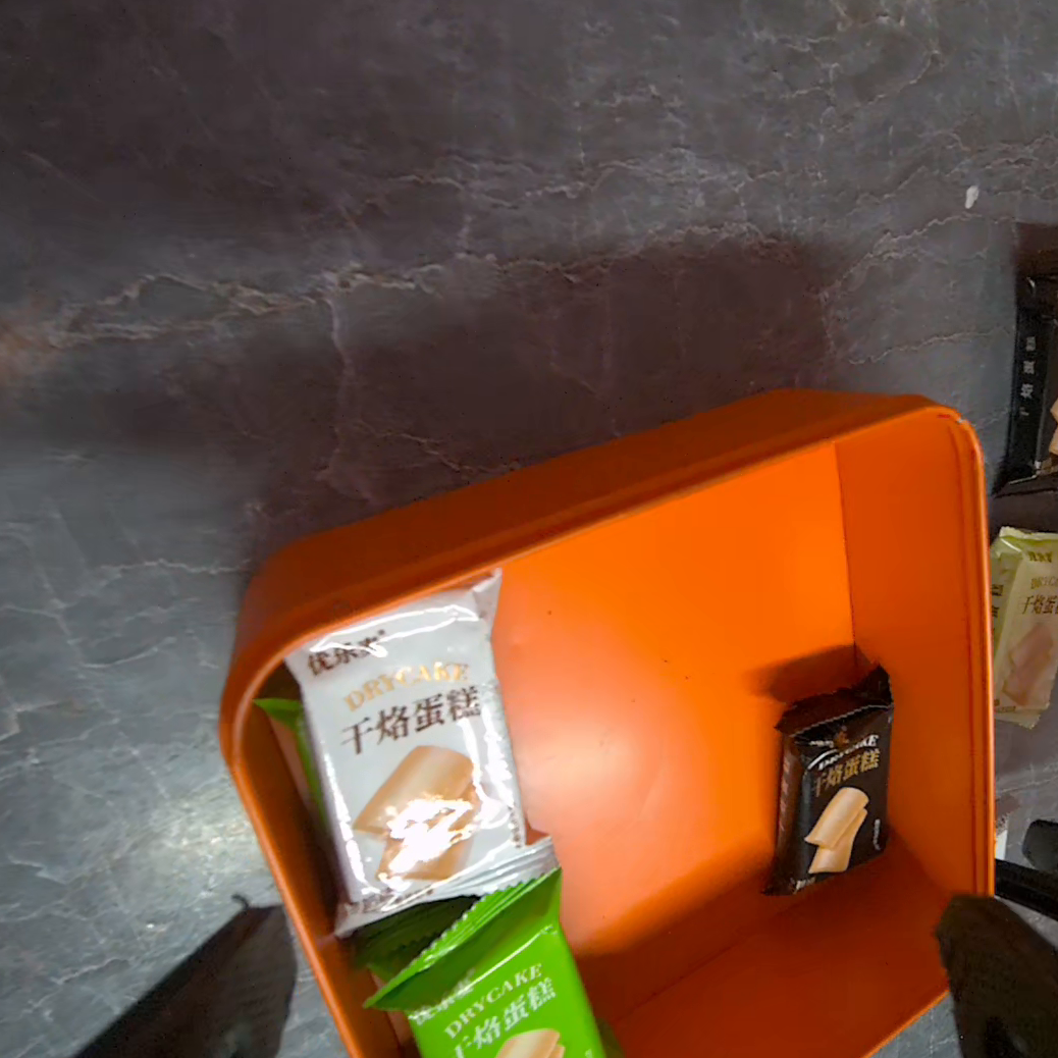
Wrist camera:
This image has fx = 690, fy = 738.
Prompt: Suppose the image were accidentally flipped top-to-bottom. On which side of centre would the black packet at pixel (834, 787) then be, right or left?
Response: Right.

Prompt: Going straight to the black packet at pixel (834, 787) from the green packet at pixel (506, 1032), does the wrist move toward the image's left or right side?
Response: Right.

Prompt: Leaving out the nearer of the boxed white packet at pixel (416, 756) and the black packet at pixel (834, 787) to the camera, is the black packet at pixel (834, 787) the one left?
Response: Yes.

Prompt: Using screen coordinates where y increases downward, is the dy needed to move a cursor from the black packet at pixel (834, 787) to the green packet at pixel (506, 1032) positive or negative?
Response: Positive.

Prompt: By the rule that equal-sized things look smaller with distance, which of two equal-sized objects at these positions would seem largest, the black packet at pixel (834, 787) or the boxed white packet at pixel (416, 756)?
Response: The boxed white packet.

